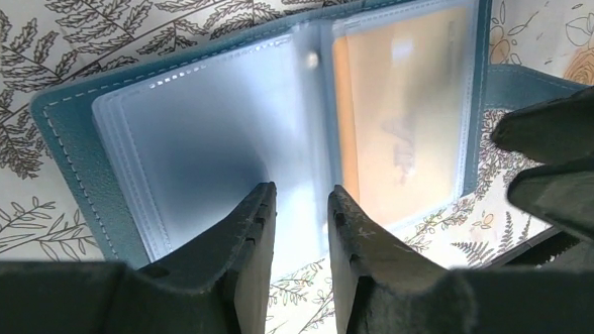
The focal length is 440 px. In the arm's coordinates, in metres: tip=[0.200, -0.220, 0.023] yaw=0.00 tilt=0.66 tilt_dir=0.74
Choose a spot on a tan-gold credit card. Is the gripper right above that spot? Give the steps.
Tan-gold credit card: pixel (400, 85)
Going straight down, the gripper lands at: (291, 184)
Offset right in the picture ≈ 0.042 m
Offset up in the picture ≈ 0.031 m
Picture right, in the arm's axes = (cos(yaw), sin(yaw)) = (cos(0.00), sin(0.00)) = (1.000, 0.000)
Picture up, in the arm's axes = (-sin(yaw), cos(yaw)) = (0.000, 1.000)
Move = offset right × picture right + offset up × picture up = 0.042 × (1.000, 0.000) + 0.031 × (0.000, 1.000) = (0.042, 0.031) m
Goal = tip + move = (0.200, -0.220) + (0.042, 0.031) = (0.242, -0.189) m
Distance to move = √(0.042² + 0.031²) = 0.052 m
Lined up (within 0.02 m)? 0.052 ≥ 0.02, so no
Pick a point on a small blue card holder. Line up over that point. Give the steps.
Small blue card holder: pixel (510, 87)
Going straight down, the gripper lands at: (291, 184)
Offset right in the picture ≈ 0.101 m
Offset up in the picture ≈ 0.021 m
Picture right, in the arm's axes = (cos(yaw), sin(yaw)) = (cos(0.00), sin(0.00)) = (1.000, 0.000)
Picture up, in the arm's axes = (-sin(yaw), cos(yaw)) = (0.000, 1.000)
Move = offset right × picture right + offset up × picture up = 0.101 × (1.000, 0.000) + 0.021 × (0.000, 1.000) = (0.101, 0.021) m
Goal = tip + move = (0.200, -0.220) + (0.101, 0.021) = (0.301, -0.199) m
Distance to move = √(0.101² + 0.021²) = 0.103 m
Already lined up (within 0.02 m)? 0.103 ≥ 0.02, so no
